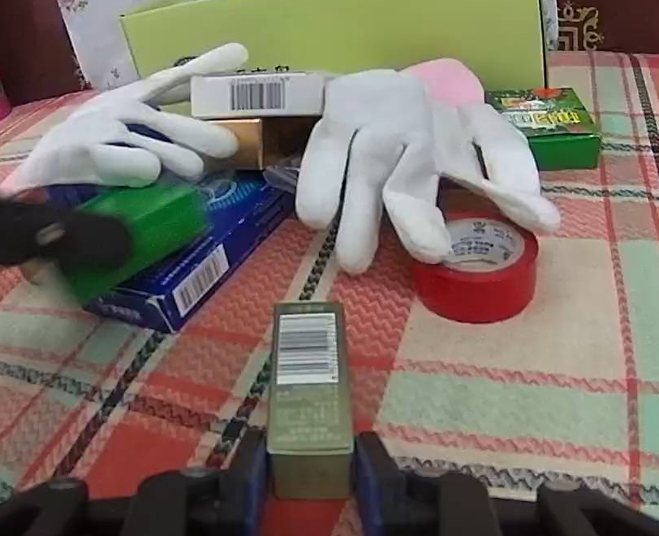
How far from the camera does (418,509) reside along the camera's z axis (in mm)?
92

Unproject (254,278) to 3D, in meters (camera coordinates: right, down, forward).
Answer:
(-0.031, 0.004, 0.252)

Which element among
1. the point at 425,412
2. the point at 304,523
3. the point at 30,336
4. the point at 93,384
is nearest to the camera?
the point at 304,523

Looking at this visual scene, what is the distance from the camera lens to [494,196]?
0.224 metres

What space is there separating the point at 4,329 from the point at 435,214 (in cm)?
20.2

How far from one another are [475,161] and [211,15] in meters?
0.207

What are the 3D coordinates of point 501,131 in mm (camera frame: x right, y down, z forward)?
(81, -65, 271)

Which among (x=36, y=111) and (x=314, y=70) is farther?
(x=36, y=111)

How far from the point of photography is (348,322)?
0.222 m

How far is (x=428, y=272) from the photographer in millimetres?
214

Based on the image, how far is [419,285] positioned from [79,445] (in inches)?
5.34

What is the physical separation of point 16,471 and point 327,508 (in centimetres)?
11.0

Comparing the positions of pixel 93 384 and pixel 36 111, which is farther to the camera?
pixel 36 111

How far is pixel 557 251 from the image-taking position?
0.239 meters

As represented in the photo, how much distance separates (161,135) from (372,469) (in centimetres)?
20.6

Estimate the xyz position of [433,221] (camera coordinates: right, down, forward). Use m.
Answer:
(0.037, -0.017, 0.210)

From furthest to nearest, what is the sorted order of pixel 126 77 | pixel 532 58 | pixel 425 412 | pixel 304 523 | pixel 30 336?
pixel 126 77
pixel 532 58
pixel 30 336
pixel 425 412
pixel 304 523

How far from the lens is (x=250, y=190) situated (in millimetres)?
280

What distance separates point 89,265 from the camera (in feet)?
0.570

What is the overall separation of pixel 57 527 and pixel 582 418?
15.0 cm

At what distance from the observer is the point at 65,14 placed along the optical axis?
0.569m

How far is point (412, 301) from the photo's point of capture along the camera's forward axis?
0.226 m

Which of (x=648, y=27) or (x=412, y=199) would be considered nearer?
(x=412, y=199)
